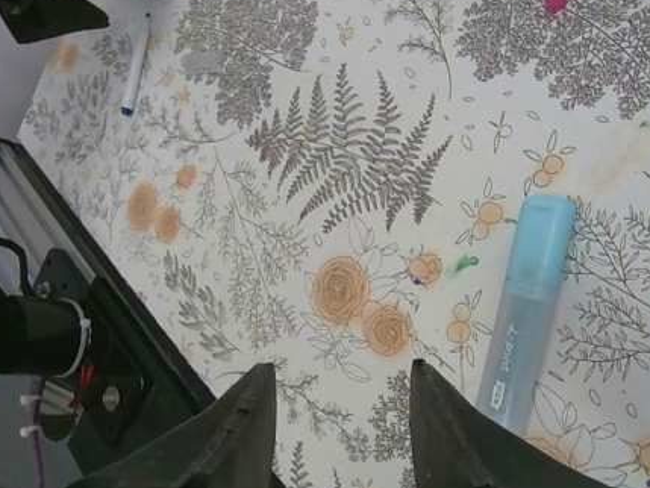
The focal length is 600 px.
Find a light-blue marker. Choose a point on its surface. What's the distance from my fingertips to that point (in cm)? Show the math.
Where the fingertips would meet: pixel (343, 375), depth ≈ 14.9 cm
Light-blue marker: pixel (535, 270), depth ≈ 25.9 cm
Ahead = object depth - fingertip depth = 25.9 - 14.9 = 11.0 cm
Right of the fingertips ≈ 8.3 cm
Down from the fingertips ≈ -3.2 cm
Straight-line distance = √(ahead² + right² + down²) = √(11.0² + 8.3² + (-3.2)²) = 14.1 cm
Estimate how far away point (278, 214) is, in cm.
38.1
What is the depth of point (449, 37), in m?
0.32
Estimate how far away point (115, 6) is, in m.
0.54
